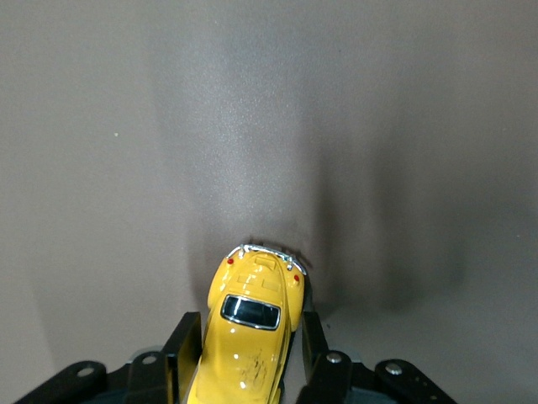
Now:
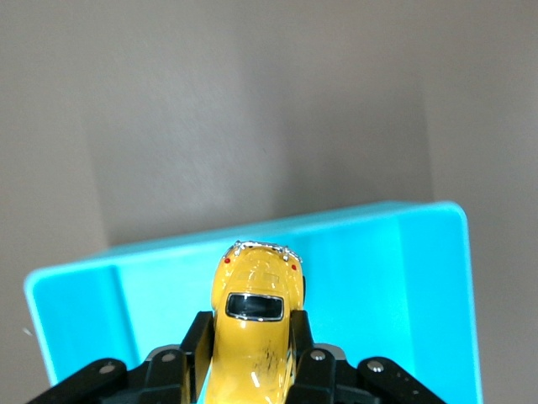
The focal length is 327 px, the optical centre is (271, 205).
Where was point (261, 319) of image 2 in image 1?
moved
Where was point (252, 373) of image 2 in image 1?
moved
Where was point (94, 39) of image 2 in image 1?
[20, 133]
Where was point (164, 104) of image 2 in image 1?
[144, 249]
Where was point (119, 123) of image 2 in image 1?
[71, 276]
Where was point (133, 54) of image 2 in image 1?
[86, 158]
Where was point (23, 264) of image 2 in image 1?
out of view
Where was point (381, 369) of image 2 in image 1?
on the gripper
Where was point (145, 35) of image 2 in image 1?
[107, 124]
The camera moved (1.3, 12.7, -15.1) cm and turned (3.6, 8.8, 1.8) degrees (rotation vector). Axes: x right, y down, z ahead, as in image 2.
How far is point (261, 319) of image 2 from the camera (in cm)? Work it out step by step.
Match in image 1: it moved, so can't triangulate
Depth: about 14.2 cm
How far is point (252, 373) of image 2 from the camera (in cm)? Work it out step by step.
Match in image 1: it moved, so can't triangulate
Depth: about 13.7 cm
